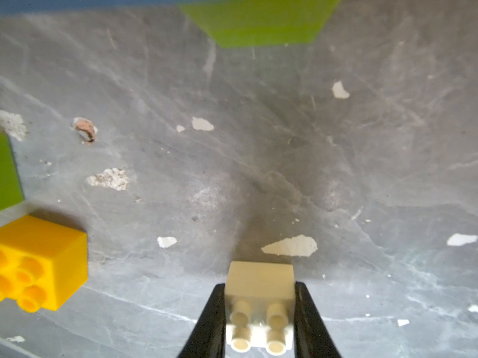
Prompt: Figure out whether the yellow brick located at (x=33, y=263) lies left or right of the hand.
Response: Left.

Prompt: How far laterally do the gripper fingers have to travel to be aligned with the white brick located at (x=259, y=277)?
Response: Right 1 millimetre.

Prompt: How far is the white brick located at (x=259, y=277) from the tool's pointing line, up or down, in the wrist camera image?
Response: Up 9 millimetres.

Prompt: Up-down offset from the TCP line to the yellow brick located at (x=33, y=263), per the wrist camera?
Response: Up 18 millimetres.

